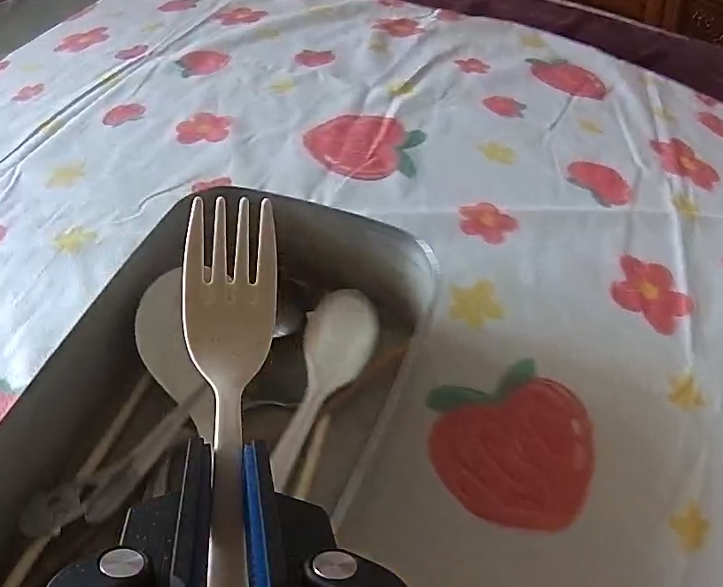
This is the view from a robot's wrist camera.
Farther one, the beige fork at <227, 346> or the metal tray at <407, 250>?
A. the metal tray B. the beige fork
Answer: A
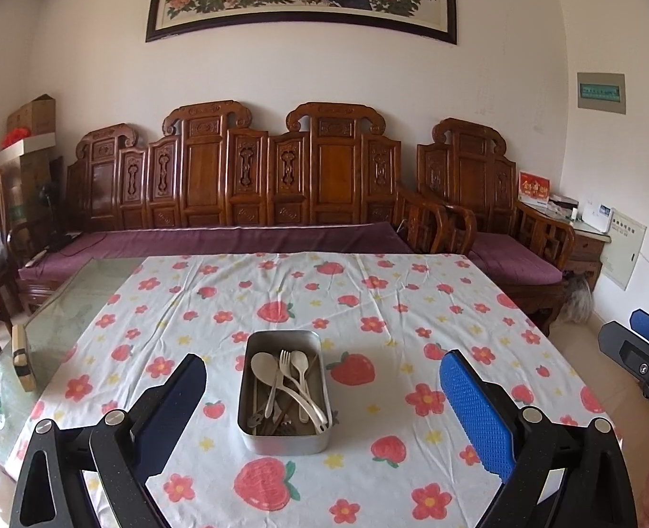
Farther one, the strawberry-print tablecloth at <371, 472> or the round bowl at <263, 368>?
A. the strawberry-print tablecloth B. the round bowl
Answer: B
